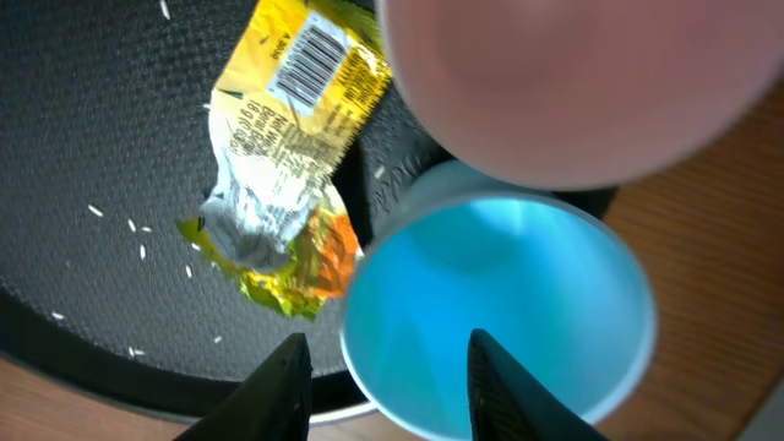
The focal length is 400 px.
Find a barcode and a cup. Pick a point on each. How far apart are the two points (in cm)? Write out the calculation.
Barcode: at (314, 59), depth ~ 13.9 cm
Cup: at (491, 259), depth ~ 17.9 cm
Difference in the image plane ~ 10.4 cm
Depth difference = 17.9 - 13.9 = 4.0 cm
Straight-line distance = sqrt(difference in the image plane**2 + depth difference**2) = sqrt(10.4**2 + 4.0**2) = 11.1 cm
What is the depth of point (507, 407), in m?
0.068
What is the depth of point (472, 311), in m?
0.159
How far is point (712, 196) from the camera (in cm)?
16.8
